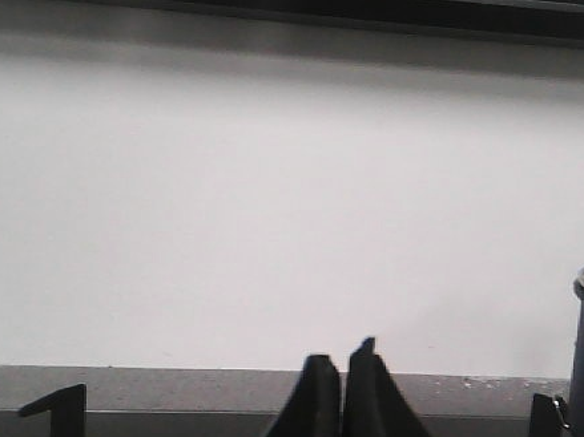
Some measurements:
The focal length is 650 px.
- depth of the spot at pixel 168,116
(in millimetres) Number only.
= 560
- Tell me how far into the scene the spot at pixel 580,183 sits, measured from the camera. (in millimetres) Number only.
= 585
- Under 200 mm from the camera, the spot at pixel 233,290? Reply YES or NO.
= NO
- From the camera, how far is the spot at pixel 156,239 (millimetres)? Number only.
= 576
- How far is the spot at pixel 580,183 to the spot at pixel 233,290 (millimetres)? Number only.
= 332
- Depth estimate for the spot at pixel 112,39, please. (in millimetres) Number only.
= 545
